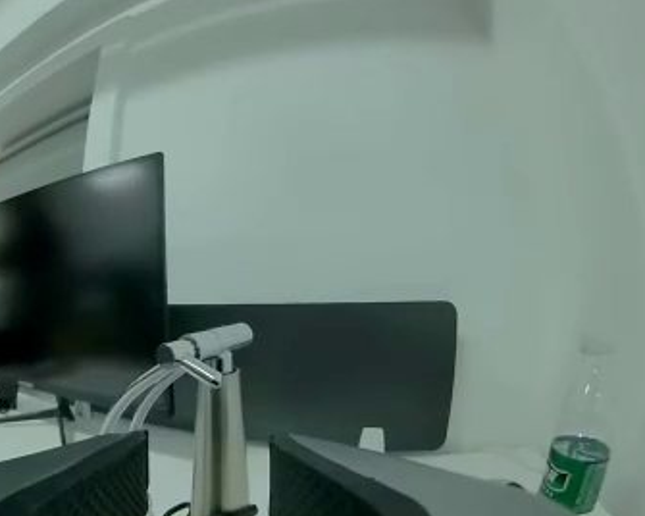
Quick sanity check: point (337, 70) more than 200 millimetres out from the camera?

Yes.

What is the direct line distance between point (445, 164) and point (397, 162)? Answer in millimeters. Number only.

87

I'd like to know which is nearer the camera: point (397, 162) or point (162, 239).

point (162, 239)

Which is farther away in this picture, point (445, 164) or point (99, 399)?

point (445, 164)

